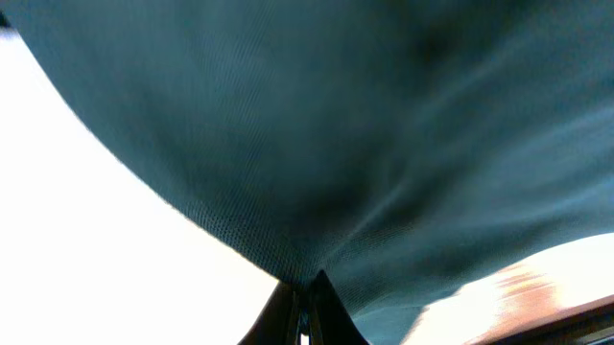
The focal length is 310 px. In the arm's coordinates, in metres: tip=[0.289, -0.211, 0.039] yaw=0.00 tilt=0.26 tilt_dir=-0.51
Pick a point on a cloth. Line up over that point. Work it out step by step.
Cloth: pixel (374, 135)
Spot straight below the gripper: (283, 201)
Gap right in the image ≈ 0.044 m
Gap up in the image ≈ 0.019 m
Image right, in the arm's axes = (cos(yaw), sin(yaw)) = (cos(0.00), sin(0.00)) = (1.000, 0.000)
Image up, in the arm's axes = (-sin(yaw), cos(yaw)) = (0.000, 1.000)
Move = gap right * image right + gap up * image up = 0.044 * (1.000, 0.000) + 0.019 * (0.000, 1.000) = (0.044, 0.019) m
Target = tip + move = (0.289, -0.211) + (0.044, 0.019) = (0.333, -0.192) m
Length of the move = sqrt(0.044^2 + 0.019^2) = 0.048 m
Lined up before the move (within 0.02 m)? 0.048 >= 0.02, so no
